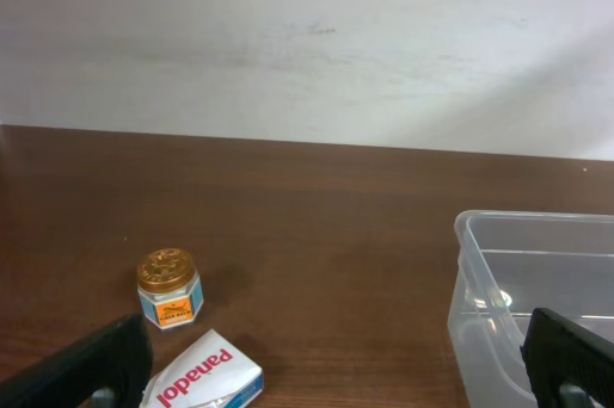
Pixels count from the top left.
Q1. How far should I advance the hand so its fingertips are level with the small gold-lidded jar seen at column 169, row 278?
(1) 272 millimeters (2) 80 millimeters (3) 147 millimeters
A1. 3

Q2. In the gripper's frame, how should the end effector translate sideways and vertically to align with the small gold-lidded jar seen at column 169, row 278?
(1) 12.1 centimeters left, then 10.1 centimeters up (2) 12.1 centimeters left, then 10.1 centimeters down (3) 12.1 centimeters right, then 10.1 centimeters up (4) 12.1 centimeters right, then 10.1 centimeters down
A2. 2

